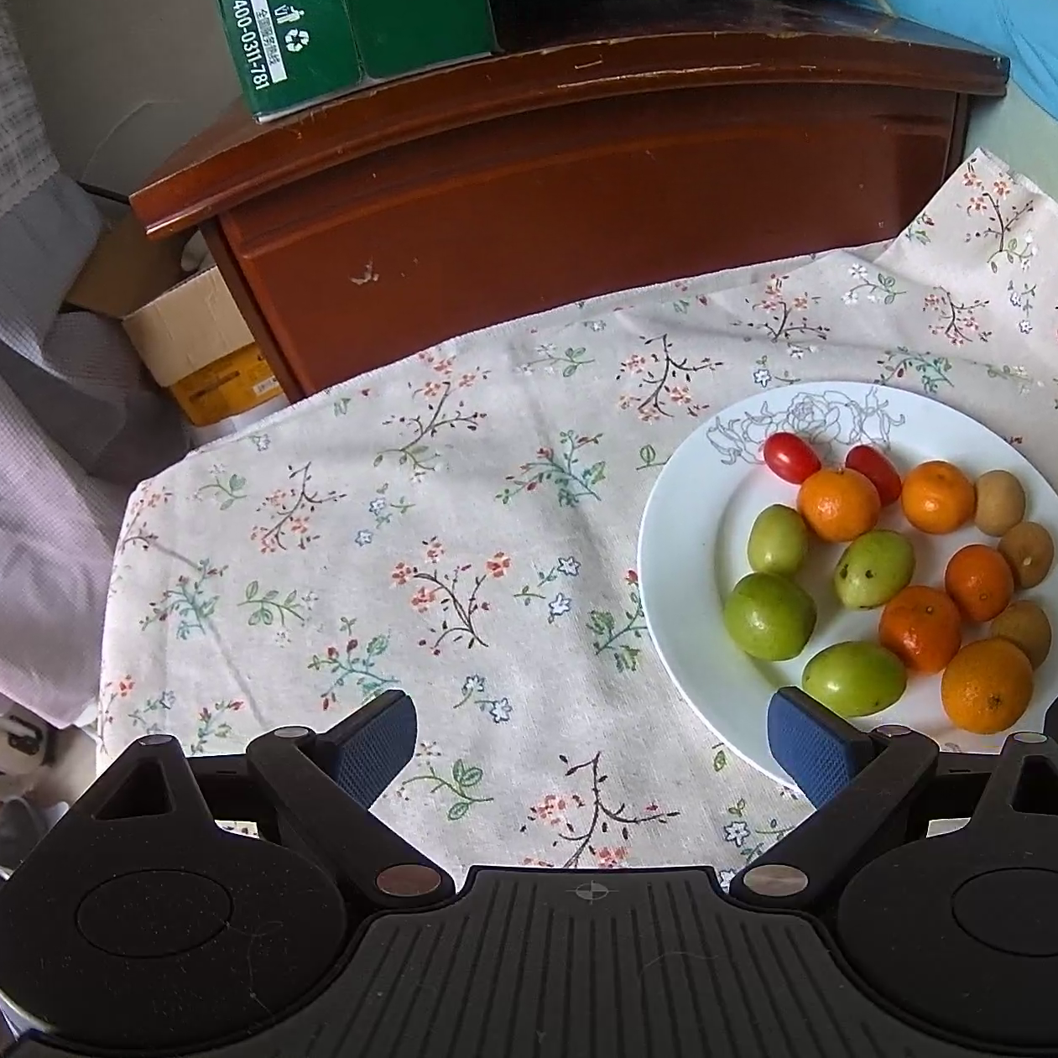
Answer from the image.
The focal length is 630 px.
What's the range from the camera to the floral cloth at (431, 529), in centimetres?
28.3 centimetres

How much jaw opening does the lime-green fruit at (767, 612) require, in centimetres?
3.2 centimetres

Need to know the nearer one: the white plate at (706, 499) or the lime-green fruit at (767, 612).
the lime-green fruit

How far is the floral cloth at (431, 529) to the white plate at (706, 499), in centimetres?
12.5 centimetres

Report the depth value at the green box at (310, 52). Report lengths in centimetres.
18.4 centimetres

